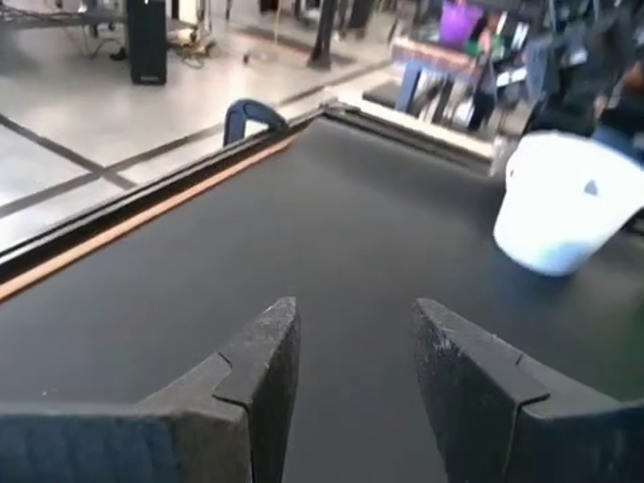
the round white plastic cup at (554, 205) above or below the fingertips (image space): Above.
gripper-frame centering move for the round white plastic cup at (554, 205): Right: 23.6 centimetres, down: 6.1 centimetres.
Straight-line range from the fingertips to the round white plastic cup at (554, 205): 42.4 centimetres.
